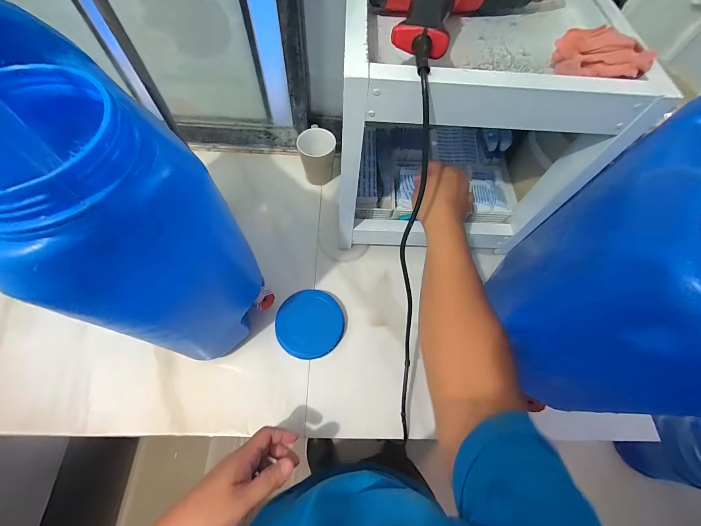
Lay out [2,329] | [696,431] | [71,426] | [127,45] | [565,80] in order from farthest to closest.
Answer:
[696,431]
[2,329]
[71,426]
[127,45]
[565,80]

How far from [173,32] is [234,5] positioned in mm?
132

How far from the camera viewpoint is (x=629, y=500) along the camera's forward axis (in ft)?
4.070

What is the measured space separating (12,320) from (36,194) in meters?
0.571

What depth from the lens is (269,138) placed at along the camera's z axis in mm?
705

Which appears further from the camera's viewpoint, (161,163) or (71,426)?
(71,426)

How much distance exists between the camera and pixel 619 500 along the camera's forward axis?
1269 millimetres

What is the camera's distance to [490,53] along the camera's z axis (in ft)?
1.262

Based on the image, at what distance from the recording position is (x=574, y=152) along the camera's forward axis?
16.60 inches

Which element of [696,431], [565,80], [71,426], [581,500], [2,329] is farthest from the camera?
[696,431]

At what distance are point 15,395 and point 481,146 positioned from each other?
950 millimetres

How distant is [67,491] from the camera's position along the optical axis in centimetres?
85.9

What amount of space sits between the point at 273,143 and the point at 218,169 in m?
0.145

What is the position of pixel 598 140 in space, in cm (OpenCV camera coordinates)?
(32.2, -15.9, 38.3)

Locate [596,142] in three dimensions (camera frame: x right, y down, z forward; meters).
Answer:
(0.321, -0.156, 0.385)

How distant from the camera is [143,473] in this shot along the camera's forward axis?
1.163 meters

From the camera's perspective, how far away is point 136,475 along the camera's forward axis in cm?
116.6

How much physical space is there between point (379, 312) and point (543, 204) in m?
0.332

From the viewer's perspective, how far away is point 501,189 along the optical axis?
1.931 ft

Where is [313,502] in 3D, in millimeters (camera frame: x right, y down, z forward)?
(-44, 284, 353)

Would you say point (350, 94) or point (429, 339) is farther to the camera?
point (429, 339)

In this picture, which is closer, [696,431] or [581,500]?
[581,500]

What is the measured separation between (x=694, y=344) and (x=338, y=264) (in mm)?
483
